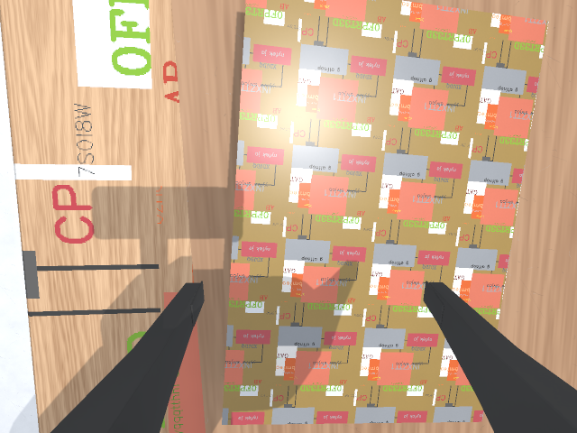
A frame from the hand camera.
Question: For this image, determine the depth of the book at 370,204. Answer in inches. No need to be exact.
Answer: ~8 inches.

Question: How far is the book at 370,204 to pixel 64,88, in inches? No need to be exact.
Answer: ~8 inches.

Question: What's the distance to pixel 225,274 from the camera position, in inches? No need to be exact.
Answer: ~10 inches.

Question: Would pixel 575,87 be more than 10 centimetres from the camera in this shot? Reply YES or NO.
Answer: YES.

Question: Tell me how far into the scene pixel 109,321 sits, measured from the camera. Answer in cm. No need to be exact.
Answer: ~24 centimetres.

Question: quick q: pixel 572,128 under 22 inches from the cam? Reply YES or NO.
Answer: YES.

